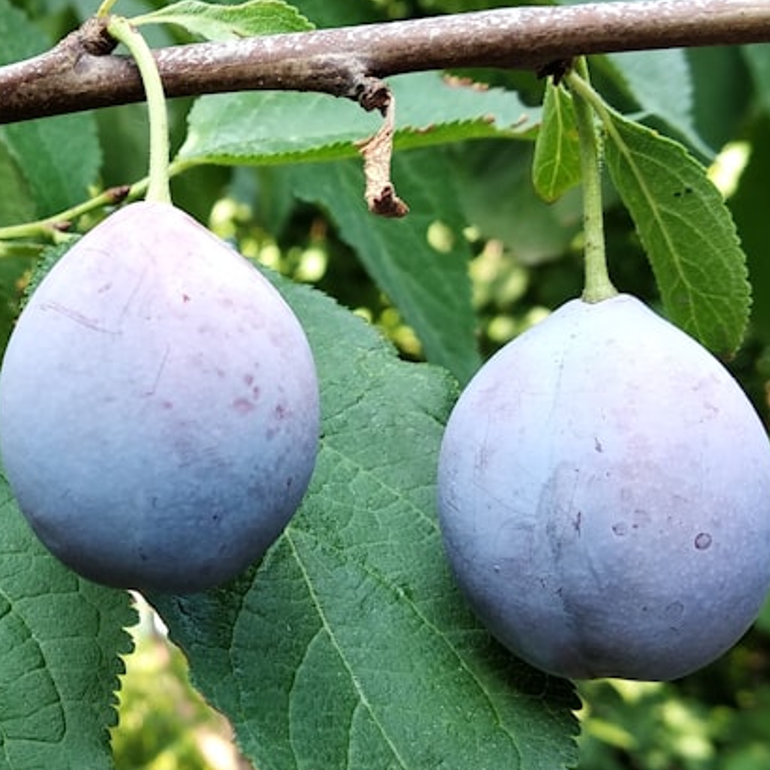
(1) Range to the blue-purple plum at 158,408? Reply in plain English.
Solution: About 7.0 inches from the camera.
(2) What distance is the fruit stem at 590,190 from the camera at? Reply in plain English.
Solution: 8.1 inches, roughly.
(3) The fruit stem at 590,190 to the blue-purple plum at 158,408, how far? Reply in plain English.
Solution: Best guess: 2.3 inches.
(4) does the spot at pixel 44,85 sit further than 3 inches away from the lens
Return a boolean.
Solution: true
